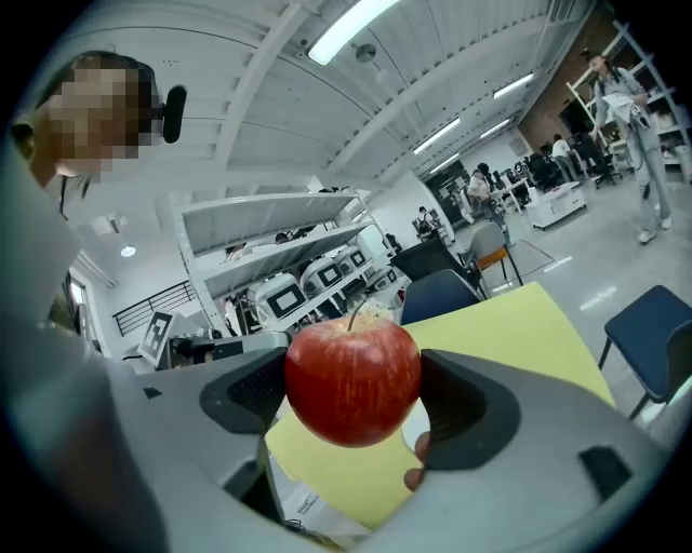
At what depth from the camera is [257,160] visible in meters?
1.74

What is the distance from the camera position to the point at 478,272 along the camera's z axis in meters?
1.27

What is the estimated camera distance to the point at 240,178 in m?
1.56

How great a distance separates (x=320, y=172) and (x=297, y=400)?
324.1 centimetres

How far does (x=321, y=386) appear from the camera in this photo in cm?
6.1

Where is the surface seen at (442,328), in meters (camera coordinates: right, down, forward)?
(0.304, 0.188, 0.481)

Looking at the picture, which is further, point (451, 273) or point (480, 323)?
point (451, 273)

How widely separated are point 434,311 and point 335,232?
3.435ft

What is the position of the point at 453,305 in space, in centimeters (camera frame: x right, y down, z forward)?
(49.7, 16.0, 70.4)

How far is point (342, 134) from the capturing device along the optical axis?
2109mm

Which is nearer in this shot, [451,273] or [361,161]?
[451,273]

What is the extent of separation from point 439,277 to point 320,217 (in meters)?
1.76

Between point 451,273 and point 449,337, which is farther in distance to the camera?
point 451,273

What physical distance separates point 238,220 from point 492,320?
1583 mm

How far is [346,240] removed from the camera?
221.3 cm

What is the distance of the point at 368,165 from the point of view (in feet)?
11.40

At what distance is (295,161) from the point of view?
220.0 centimetres

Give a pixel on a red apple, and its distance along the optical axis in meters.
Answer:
(351,379), 0.060 meters
